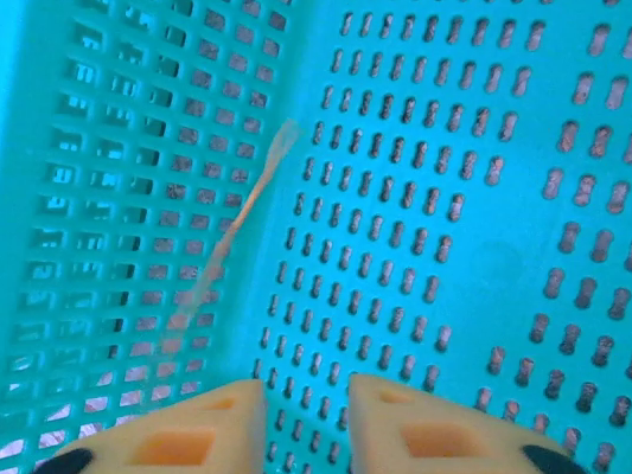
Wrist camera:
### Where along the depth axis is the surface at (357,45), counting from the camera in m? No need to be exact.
About 0.18 metres.

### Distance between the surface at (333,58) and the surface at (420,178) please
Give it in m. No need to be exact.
About 0.06 metres.

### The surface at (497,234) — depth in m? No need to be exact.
About 0.15 metres.

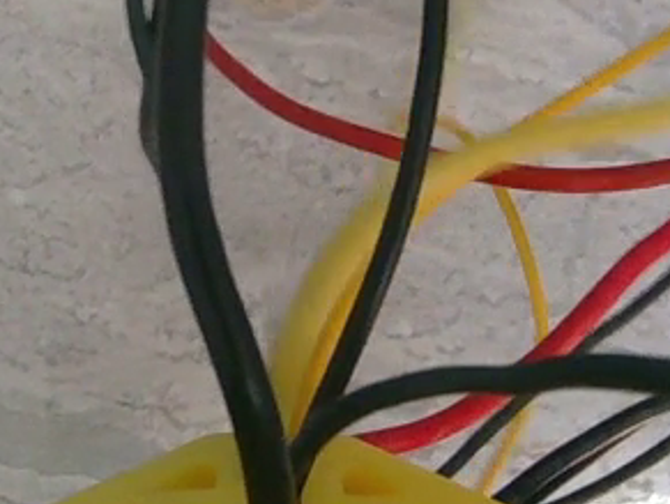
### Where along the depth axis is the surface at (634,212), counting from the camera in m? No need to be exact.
About 0.18 metres.

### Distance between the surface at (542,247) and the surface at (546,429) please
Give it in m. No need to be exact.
About 0.04 metres.

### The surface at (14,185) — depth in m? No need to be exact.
About 0.16 metres.

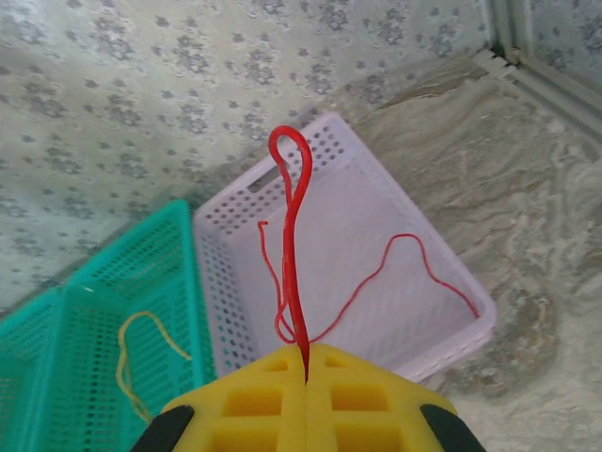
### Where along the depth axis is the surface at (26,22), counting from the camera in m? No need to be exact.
About 0.38 metres.

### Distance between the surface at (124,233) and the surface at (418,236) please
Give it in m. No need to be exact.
About 0.43 metres.

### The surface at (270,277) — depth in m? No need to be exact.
About 0.50 metres.

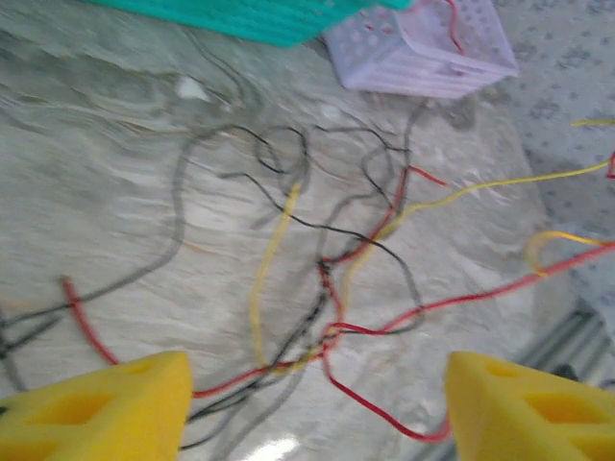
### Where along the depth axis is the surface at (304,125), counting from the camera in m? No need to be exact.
About 0.32 metres.

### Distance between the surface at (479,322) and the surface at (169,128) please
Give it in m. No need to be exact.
About 0.35 metres.

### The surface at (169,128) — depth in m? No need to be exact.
About 0.24 metres.

